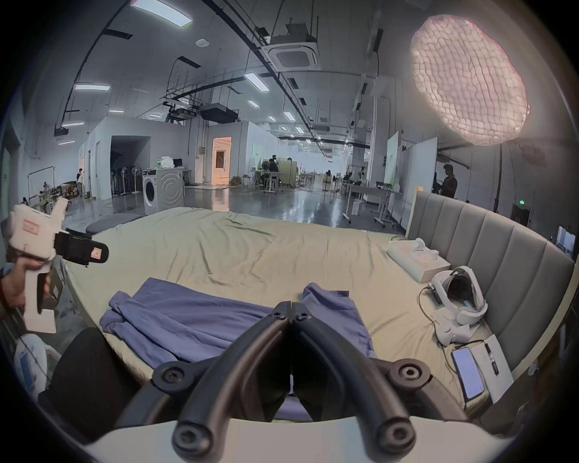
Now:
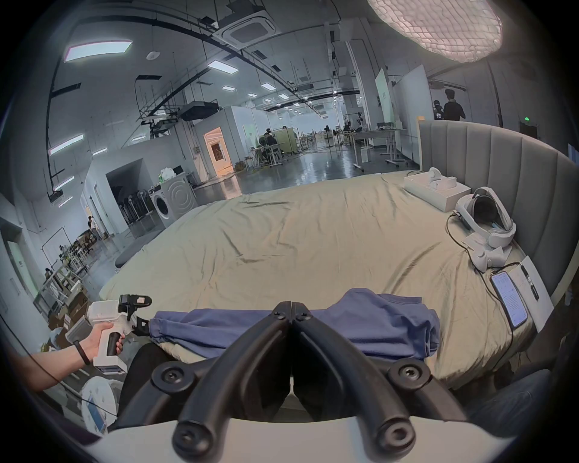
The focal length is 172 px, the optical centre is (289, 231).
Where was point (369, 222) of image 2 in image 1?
[344, 277]
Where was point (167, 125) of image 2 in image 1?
[185, 115]
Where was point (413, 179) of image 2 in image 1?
[397, 244]
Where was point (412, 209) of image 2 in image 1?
[388, 273]
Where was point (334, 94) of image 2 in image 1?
[345, 142]
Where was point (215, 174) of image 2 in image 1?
[210, 180]
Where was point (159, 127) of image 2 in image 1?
[177, 113]
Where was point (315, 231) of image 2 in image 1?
[290, 272]
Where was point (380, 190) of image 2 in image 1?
[362, 247]
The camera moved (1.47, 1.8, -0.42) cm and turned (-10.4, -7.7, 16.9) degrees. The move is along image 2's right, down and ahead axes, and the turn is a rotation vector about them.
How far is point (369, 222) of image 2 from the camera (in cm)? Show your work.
In image 1: (344, 277)
Lens distortion: too large to triangulate
Estimated depth: about 57.4 cm
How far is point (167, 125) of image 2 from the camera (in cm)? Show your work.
In image 1: (185, 115)
Lens distortion: too large to triangulate
Estimated depth: about 527.6 cm
